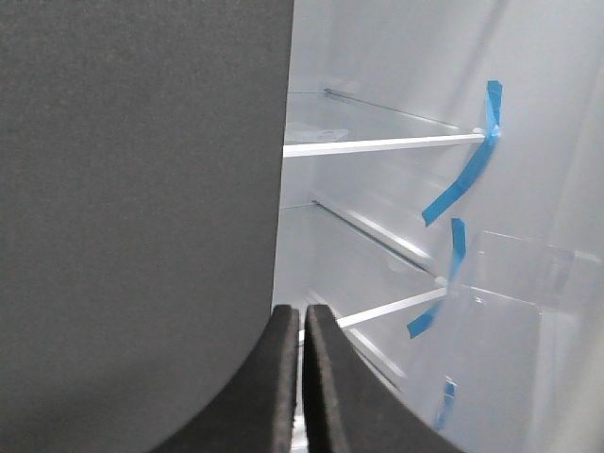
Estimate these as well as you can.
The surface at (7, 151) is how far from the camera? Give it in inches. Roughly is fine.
8in
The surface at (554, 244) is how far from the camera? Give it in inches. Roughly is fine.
19in
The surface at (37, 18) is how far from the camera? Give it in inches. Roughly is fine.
7in
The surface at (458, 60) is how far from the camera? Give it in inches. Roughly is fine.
22in
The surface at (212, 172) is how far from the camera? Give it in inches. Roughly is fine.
10in
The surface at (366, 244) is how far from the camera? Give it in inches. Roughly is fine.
30in
